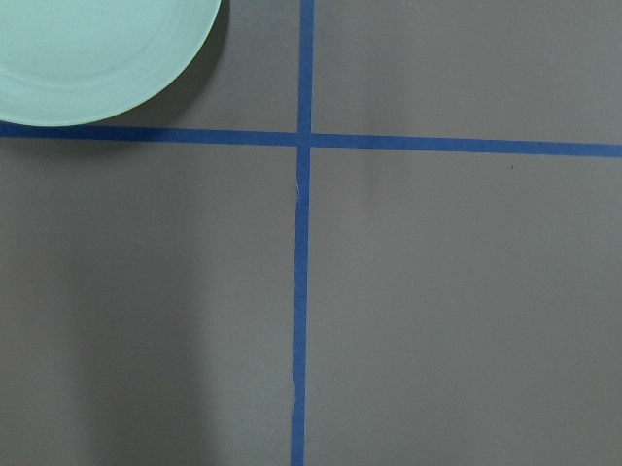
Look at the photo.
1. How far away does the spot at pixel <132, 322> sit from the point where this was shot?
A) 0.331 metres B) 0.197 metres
A
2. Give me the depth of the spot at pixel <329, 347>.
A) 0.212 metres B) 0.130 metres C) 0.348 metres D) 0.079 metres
C
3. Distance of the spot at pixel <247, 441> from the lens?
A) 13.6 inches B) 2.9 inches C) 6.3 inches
A
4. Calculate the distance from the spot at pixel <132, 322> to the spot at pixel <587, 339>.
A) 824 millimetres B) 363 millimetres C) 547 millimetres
B
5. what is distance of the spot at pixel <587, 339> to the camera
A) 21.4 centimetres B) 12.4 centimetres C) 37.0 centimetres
C
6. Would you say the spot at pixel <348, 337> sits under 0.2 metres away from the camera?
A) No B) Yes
A
